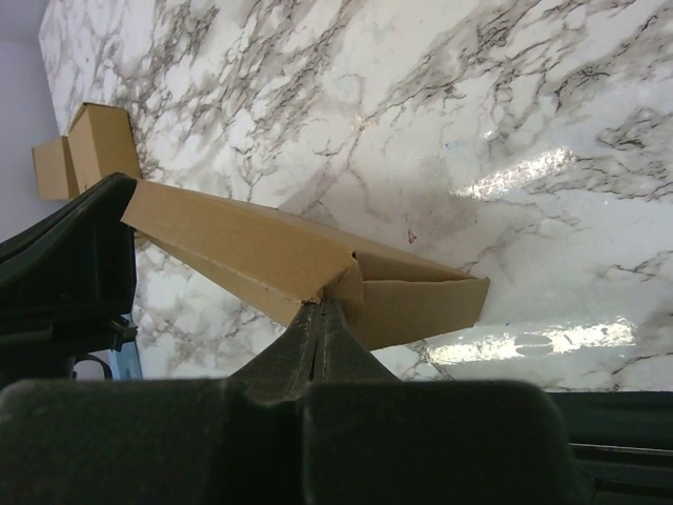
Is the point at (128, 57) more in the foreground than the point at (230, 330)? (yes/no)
No.
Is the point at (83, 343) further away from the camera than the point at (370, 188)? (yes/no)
No.
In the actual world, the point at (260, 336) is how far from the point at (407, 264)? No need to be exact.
263 mm.
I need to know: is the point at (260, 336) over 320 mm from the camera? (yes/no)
Yes.
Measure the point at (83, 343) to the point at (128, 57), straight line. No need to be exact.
453 mm.
